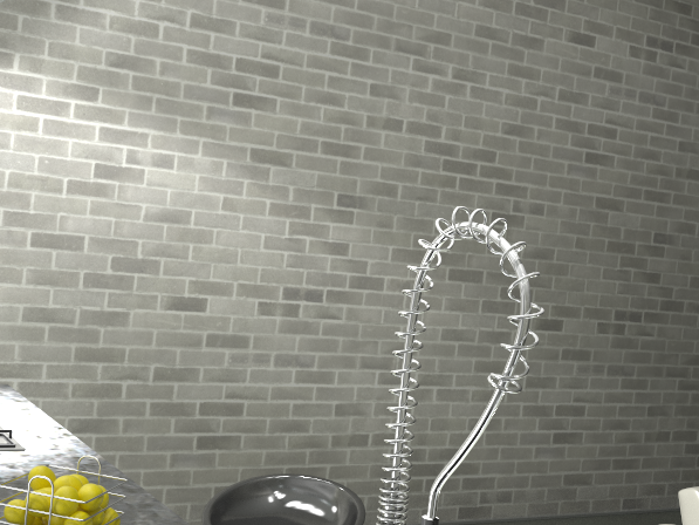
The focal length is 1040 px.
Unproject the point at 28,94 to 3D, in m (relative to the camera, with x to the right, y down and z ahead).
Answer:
(-1.46, -0.77, 4.63)

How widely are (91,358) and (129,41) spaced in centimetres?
152

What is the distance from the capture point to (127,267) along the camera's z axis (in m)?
4.96

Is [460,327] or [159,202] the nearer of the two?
[159,202]

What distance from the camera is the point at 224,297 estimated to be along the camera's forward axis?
5.26m

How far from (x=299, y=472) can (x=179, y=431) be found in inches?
30.0

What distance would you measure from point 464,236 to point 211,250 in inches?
166

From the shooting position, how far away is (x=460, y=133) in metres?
5.98

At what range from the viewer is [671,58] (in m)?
6.84

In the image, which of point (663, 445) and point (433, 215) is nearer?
point (433, 215)

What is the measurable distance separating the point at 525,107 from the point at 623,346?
1736mm

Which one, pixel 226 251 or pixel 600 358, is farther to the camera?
pixel 600 358

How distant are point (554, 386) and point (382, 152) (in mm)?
1933

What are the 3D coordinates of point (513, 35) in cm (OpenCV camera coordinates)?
(95, -132, 612)

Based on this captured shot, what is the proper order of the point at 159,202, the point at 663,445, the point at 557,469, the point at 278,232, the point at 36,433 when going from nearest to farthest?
1. the point at 36,433
2. the point at 159,202
3. the point at 278,232
4. the point at 557,469
5. the point at 663,445

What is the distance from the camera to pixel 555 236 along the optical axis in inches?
253

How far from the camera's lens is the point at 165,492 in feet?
17.0

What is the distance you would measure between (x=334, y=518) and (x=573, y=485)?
13.2ft

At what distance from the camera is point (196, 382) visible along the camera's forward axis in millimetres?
5217

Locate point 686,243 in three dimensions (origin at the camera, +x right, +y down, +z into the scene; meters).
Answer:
(2.23, -0.13, 7.07)

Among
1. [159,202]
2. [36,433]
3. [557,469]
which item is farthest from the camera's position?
[557,469]

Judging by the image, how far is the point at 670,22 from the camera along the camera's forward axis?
22.3ft

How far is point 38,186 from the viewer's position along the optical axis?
4691 mm
